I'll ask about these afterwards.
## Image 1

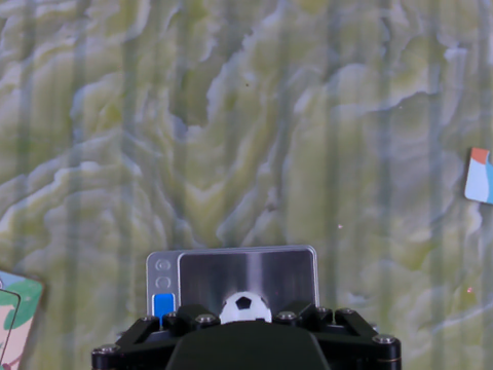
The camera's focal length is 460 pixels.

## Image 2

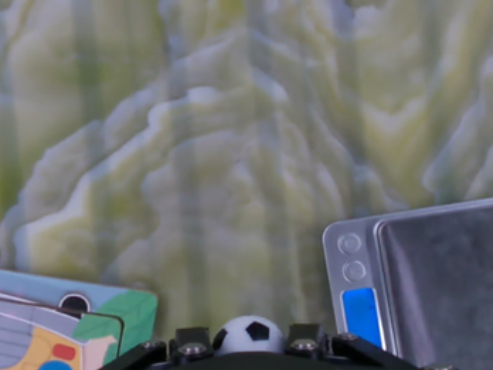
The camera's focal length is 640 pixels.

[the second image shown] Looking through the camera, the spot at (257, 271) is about 0.296m away.
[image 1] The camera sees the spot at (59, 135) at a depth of 0.362m.
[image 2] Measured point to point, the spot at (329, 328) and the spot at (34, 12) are 0.198m apart.
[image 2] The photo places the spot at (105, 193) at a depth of 0.294m.
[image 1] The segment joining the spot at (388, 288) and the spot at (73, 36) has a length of 0.313m.
